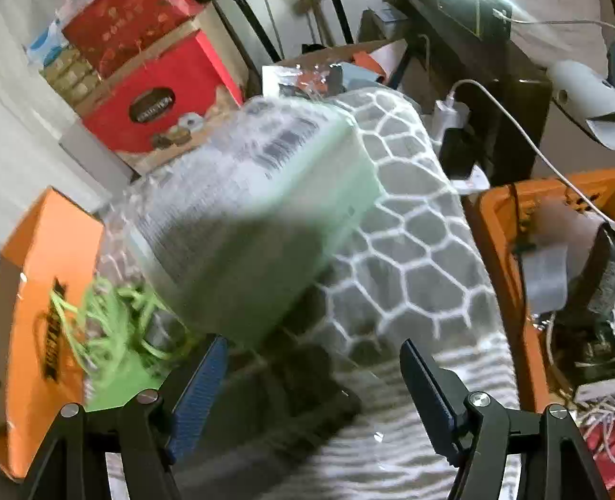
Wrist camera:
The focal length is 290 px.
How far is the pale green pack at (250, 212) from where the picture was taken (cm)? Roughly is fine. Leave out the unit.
12

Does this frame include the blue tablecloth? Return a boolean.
false

